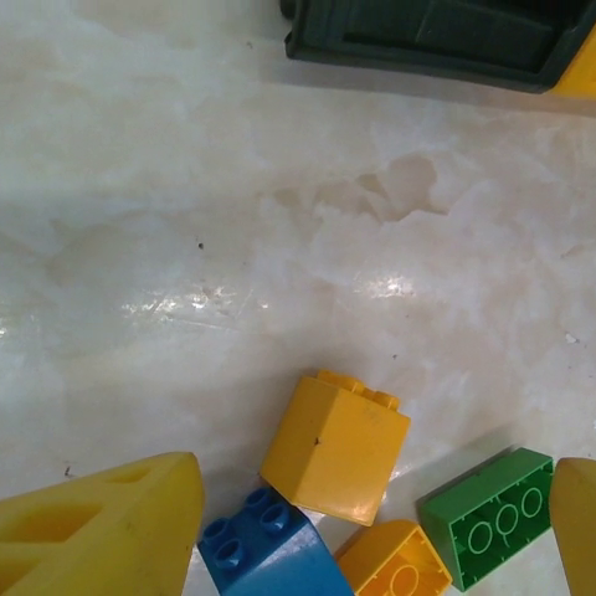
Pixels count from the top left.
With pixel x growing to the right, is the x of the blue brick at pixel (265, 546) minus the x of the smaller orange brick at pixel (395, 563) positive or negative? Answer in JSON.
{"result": "negative"}
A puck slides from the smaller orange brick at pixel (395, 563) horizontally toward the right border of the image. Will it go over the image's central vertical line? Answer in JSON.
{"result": "no"}
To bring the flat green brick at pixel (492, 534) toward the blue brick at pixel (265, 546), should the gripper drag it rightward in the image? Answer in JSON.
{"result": "no"}
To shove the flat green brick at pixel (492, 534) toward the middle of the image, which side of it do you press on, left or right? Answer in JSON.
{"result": "right"}
